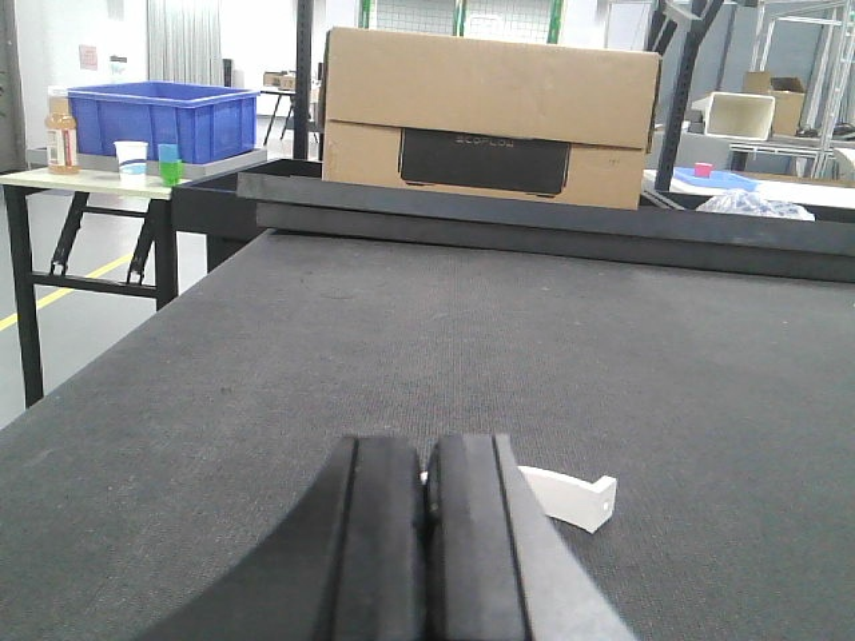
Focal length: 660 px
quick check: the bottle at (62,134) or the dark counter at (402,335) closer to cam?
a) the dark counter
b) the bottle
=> a)
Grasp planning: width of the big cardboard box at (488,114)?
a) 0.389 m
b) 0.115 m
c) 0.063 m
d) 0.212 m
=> d)
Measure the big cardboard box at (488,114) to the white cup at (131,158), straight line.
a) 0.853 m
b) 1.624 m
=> a)
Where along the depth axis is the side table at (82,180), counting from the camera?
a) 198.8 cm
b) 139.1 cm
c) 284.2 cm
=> b)
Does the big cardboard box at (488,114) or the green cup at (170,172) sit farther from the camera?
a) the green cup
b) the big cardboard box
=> a)
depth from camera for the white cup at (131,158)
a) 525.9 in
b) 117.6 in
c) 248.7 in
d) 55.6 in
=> d)
